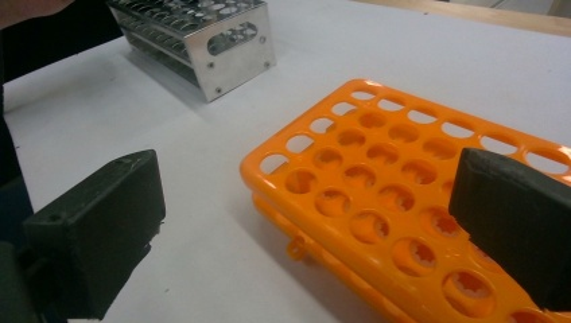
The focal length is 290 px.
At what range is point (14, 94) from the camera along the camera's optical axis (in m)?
0.409

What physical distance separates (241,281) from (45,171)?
0.787 feet

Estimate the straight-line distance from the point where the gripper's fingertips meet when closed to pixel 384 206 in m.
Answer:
0.054

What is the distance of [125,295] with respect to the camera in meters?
0.182

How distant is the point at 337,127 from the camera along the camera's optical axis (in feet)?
0.622

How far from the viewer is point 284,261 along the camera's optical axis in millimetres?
183

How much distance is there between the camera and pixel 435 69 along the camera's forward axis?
0.306m

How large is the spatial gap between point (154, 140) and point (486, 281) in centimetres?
28.2

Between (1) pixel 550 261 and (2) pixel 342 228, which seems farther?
(2) pixel 342 228

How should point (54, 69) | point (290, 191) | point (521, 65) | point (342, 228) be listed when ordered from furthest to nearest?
point (54, 69) → point (521, 65) → point (290, 191) → point (342, 228)

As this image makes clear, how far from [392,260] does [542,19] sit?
0.457 m

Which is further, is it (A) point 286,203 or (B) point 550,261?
(A) point 286,203

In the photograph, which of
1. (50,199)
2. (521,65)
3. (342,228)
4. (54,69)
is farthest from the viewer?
(54,69)

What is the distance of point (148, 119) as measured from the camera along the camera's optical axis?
31.9 cm

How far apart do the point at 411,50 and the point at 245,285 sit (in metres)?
0.313

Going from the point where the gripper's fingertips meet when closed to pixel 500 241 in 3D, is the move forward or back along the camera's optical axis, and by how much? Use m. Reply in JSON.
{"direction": "back", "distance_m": 0.040}

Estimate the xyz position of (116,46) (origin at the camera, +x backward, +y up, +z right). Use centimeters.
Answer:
(-48.1, 19.0, -27.9)

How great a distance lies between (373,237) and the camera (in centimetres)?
13.6

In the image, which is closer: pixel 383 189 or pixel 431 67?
pixel 383 189

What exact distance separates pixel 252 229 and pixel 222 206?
33 mm

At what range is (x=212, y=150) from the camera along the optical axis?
26.8cm

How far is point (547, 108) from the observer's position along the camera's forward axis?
0.793 ft

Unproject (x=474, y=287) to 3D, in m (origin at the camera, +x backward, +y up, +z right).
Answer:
(-0.116, -0.050, 0.076)

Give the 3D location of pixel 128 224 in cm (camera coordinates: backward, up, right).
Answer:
(-7.0, -1.5, -3.7)

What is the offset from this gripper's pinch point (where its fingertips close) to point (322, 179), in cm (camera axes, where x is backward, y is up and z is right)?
(-4.8, -0.3, 1.2)

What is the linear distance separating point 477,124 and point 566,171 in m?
0.047

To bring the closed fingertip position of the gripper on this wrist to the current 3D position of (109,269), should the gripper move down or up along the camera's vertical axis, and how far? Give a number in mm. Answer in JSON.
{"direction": "down", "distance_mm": 17}
